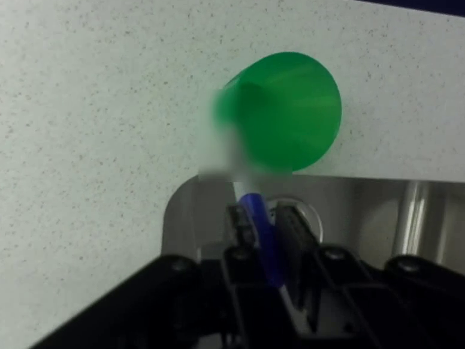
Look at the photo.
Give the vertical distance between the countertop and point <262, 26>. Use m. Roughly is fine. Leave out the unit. 0.00
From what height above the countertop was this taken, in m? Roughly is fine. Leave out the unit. 0.34
